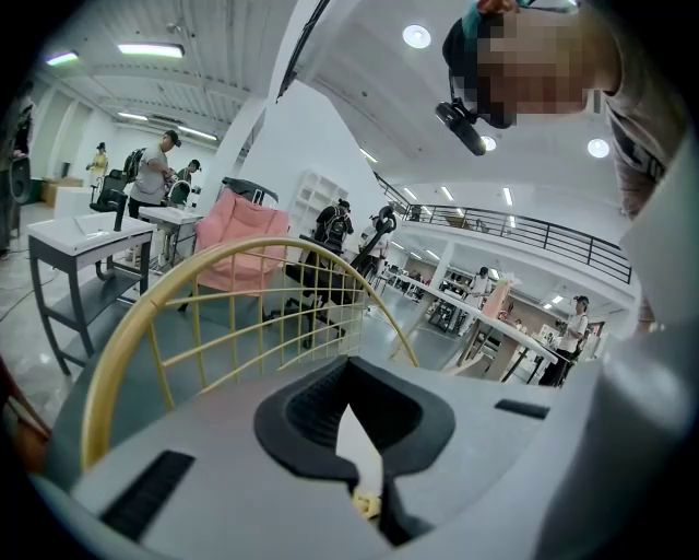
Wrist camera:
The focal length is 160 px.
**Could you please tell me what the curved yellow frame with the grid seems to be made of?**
Painted or coated metal

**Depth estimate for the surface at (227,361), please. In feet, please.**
2.3 feet

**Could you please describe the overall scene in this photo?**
A wide fisheye view shows a bright, spacious indoor workspace with white walls, ceiling lights and a railed upper level. Several people, many wearing caps, stand around tables and chairs. In the foreground are a dark gripper-like part and a curved yellow frame with a grid.

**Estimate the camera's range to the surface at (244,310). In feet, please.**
3.9 feet

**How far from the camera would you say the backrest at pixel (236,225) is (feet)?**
3.9 feet

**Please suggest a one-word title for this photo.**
Workshop

